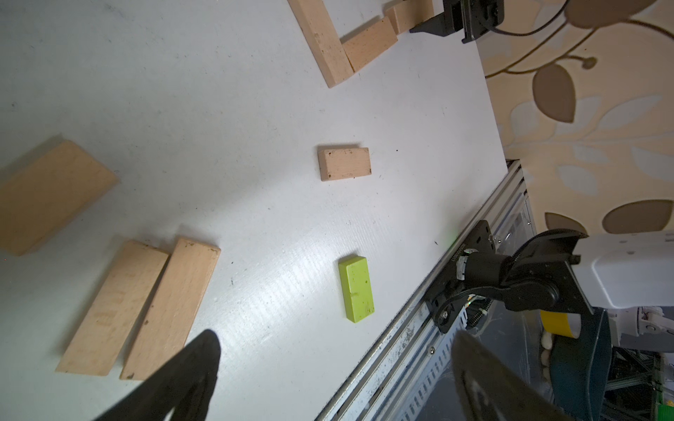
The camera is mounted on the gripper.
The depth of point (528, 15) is 16.0 inches.
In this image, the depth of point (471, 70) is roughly 16.3 inches.
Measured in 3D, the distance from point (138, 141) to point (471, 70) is 19.4 inches.
